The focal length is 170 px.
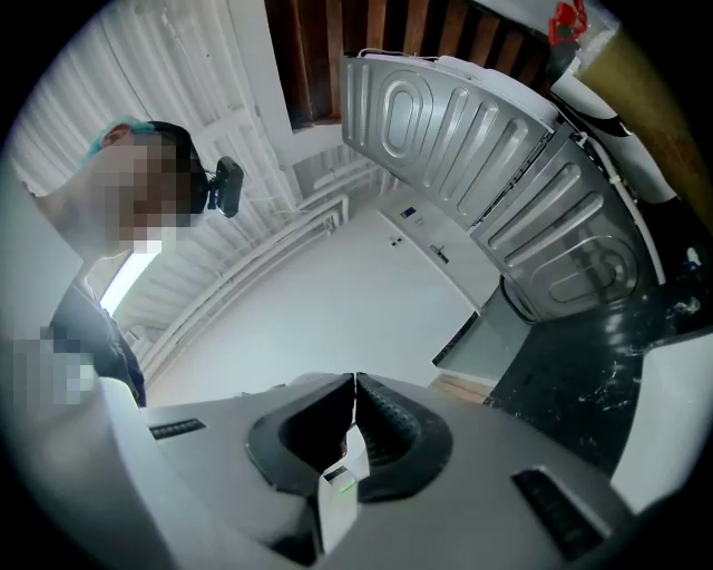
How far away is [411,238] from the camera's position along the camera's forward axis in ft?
7.585

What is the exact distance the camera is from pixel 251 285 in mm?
2021

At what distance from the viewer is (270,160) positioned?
1.077 m

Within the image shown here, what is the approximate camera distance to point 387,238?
229.9cm

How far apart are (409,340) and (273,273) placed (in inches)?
75.54

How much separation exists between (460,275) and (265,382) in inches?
114.54

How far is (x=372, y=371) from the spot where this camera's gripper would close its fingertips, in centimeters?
191.0

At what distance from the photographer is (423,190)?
63.9cm

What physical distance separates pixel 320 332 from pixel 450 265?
197.6cm

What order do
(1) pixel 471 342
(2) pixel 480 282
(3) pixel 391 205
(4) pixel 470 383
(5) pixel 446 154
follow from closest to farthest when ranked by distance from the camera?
(5) pixel 446 154 → (4) pixel 470 383 → (1) pixel 471 342 → (2) pixel 480 282 → (3) pixel 391 205

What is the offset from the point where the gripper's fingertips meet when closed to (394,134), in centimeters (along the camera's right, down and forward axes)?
(16.2, -67.3, 43.0)

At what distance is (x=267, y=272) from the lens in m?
2.081

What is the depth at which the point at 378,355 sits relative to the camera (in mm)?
1825

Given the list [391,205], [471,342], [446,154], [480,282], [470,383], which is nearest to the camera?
[446,154]

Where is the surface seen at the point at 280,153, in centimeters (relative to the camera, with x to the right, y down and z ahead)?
(-64.8, -112.4, 112.2)

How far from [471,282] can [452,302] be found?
1.566 ft

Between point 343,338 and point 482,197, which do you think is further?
point 343,338

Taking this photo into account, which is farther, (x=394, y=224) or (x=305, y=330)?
(x=394, y=224)

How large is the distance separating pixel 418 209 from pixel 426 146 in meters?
2.261

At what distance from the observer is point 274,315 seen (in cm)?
192.0

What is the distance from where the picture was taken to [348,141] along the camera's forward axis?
75.3 cm

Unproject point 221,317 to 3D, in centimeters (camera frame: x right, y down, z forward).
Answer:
(-182.3, 43.1, 186.8)

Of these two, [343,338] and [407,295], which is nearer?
[343,338]

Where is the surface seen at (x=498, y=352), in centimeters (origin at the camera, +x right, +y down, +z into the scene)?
(118.1, 55.6, 109.6)

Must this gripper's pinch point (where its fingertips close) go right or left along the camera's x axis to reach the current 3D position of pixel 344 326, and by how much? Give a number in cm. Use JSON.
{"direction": "left", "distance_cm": 13.5}

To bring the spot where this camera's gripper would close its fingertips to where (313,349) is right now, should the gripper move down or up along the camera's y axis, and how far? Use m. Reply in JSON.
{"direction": "down", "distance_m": 0.676}

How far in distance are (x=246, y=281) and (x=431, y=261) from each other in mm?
2475
